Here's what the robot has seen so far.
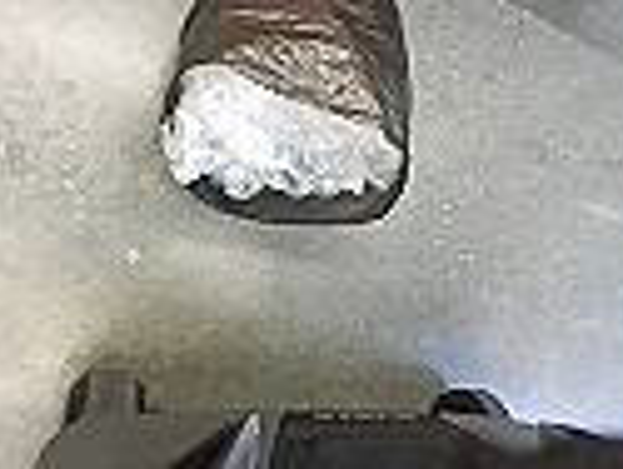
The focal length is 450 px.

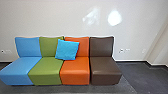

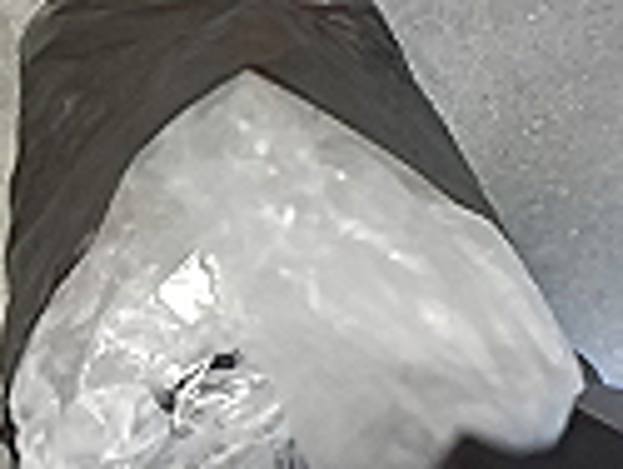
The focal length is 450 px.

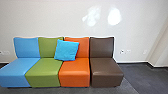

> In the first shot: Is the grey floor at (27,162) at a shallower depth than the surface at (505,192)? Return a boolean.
true
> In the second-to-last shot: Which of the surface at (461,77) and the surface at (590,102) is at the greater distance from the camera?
I'd go with the surface at (590,102).
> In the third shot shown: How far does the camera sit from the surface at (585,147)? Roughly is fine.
Depth: 711mm.
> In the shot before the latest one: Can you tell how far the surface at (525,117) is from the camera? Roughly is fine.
Somewhere near 657mm.
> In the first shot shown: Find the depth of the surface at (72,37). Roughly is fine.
Roughly 570mm.
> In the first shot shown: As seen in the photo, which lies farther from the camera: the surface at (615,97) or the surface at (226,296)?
The surface at (615,97), it's more distant.
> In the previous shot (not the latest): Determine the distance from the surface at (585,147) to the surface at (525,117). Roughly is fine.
Somewhere around 137mm.
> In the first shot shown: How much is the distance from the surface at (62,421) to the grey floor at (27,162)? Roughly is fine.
roughly 323mm
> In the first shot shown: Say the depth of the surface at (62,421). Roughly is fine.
569mm from the camera.
